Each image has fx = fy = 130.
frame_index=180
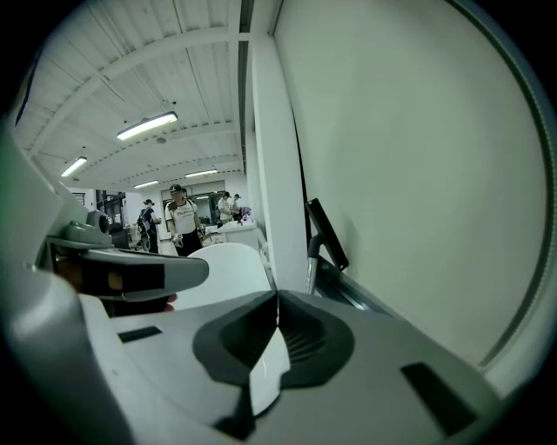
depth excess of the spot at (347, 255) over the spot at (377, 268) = 12.6 cm.
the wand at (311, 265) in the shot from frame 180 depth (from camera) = 41.5 cm.
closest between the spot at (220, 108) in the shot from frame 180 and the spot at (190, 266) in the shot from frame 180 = The spot at (190, 266) in the shot from frame 180.
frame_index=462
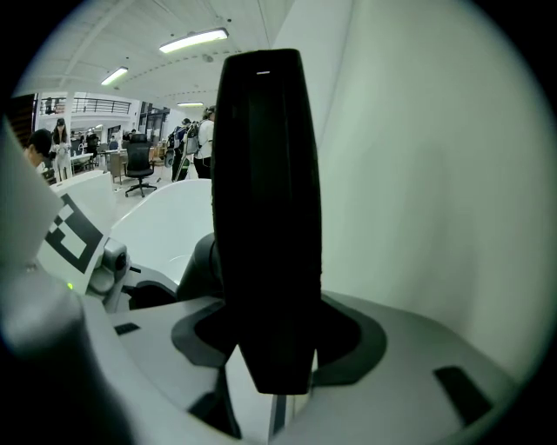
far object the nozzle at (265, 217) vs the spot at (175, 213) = The spot at (175, 213).
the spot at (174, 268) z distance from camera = 76.4 cm.
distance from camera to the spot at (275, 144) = 6.0 cm.
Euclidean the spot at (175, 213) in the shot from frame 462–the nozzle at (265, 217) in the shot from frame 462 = 106.0 cm.
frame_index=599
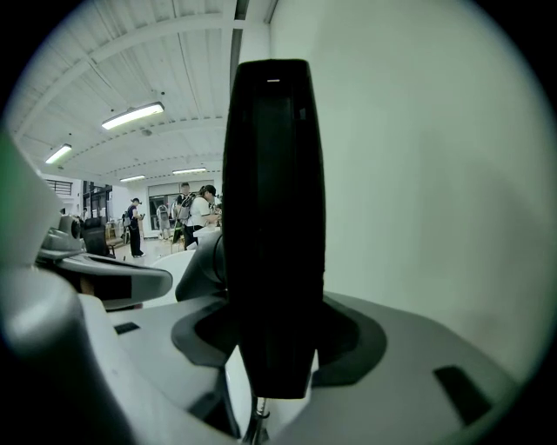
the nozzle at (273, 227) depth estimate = 6.7 cm.
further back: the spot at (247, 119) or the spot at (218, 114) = The spot at (218, 114).
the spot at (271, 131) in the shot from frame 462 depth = 5.8 cm.
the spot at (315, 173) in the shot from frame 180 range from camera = 56.1 cm.
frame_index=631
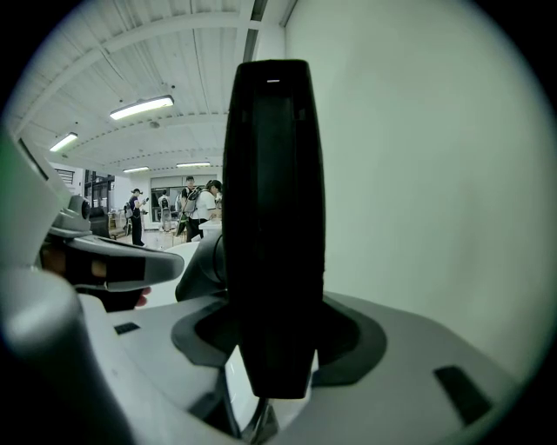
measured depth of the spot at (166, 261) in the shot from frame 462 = 76.9 cm.
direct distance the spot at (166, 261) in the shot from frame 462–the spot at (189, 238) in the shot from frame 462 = 24.2 cm.
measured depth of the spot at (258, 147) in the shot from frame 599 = 6.3 cm.
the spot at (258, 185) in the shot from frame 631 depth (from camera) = 6.4 cm.
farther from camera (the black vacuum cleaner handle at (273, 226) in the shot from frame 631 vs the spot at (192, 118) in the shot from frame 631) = The spot at (192, 118) in the shot from frame 631.
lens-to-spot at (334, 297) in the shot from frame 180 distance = 65.3 cm.
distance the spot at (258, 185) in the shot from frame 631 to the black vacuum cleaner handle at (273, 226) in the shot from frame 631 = 2.2 cm.
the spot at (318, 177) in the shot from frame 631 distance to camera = 6.2 cm.
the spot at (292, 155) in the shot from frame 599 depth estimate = 6.4 cm.
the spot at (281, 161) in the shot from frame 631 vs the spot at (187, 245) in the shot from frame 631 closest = The spot at (281, 161) in the shot from frame 631.
